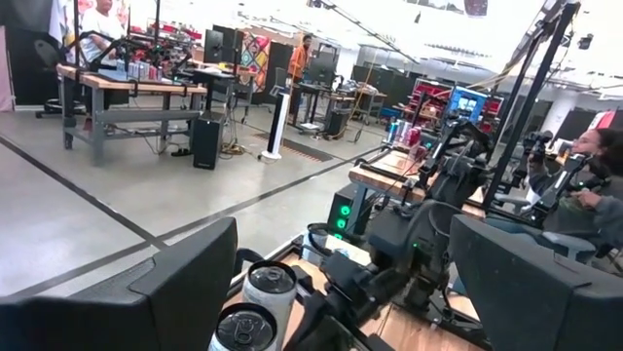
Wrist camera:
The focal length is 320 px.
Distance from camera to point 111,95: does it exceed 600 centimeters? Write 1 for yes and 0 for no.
0
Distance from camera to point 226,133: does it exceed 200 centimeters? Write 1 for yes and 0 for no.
1
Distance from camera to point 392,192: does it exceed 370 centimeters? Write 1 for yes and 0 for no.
0
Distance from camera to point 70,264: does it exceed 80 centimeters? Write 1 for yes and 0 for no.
1
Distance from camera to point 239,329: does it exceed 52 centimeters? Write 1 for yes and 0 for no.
0
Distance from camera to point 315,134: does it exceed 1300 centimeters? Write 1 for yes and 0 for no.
0
